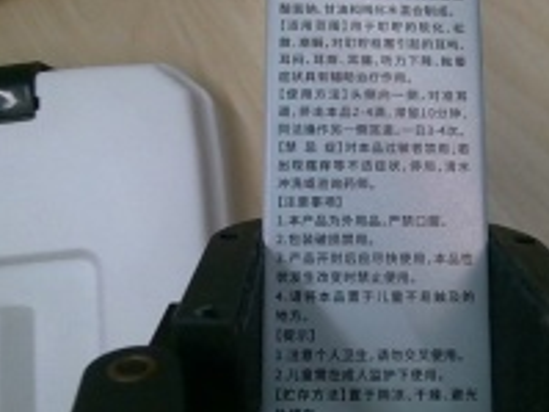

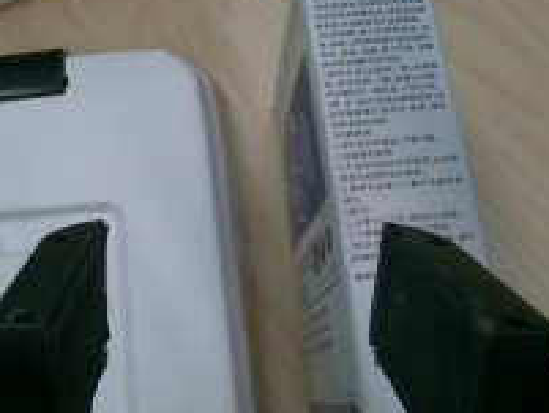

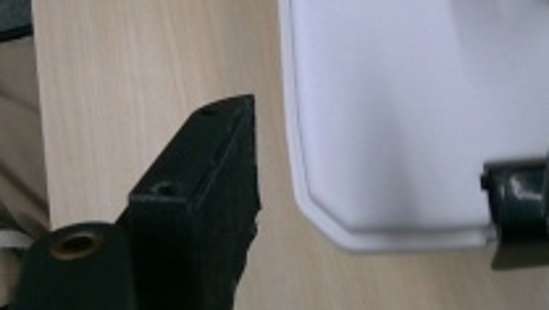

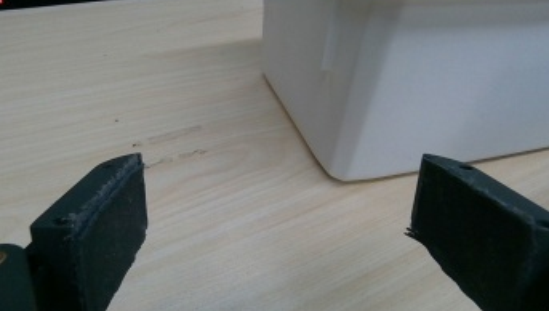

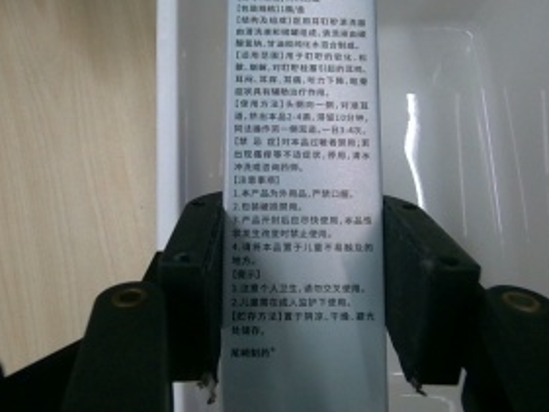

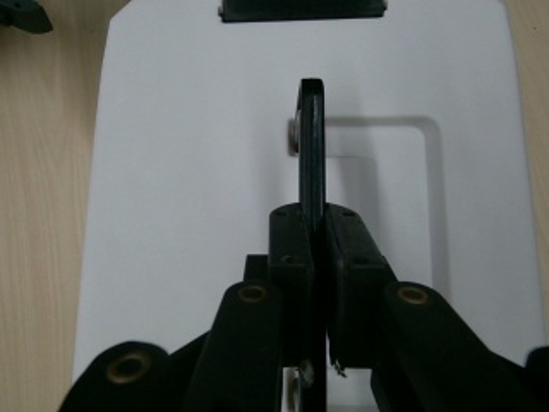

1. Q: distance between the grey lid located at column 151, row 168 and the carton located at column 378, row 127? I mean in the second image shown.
~8.9 cm.
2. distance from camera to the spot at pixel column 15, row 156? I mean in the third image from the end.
~22.3 cm.
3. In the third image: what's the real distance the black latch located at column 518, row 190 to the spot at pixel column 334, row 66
~6.3 cm.
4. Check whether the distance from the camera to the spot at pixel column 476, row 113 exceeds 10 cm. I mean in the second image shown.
Yes.
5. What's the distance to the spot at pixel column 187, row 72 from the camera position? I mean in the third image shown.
~33.7 cm.
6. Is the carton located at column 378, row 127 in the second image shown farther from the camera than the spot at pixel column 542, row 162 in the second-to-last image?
No.
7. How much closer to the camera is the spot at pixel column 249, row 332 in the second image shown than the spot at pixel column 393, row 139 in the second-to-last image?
4.1 cm.
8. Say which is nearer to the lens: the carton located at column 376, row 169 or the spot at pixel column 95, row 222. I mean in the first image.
The carton located at column 376, row 169.
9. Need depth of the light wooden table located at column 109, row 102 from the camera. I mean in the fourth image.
~27.8 cm.
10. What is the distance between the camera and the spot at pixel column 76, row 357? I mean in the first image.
~18.4 cm.
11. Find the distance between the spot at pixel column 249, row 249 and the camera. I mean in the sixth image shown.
~13.9 cm.
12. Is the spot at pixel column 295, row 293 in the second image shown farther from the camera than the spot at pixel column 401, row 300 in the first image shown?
Yes.
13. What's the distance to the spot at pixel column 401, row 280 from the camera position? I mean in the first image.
~7.7 cm.
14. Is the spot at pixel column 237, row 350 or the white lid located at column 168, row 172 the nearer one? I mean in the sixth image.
The spot at pixel column 237, row 350.
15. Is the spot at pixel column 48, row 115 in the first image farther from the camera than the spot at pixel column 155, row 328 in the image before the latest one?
Yes.
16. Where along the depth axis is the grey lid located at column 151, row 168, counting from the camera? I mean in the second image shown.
~21.2 cm.
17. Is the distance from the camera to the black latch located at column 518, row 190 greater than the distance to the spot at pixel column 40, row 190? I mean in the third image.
No.
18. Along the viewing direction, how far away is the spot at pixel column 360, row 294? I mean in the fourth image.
~17.8 cm.
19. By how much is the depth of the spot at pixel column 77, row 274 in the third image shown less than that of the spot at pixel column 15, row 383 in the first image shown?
11.5 cm.
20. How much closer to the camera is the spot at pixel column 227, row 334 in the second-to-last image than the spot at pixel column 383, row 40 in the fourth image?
8.6 cm.
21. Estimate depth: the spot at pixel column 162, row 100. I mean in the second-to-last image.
~13.8 cm.
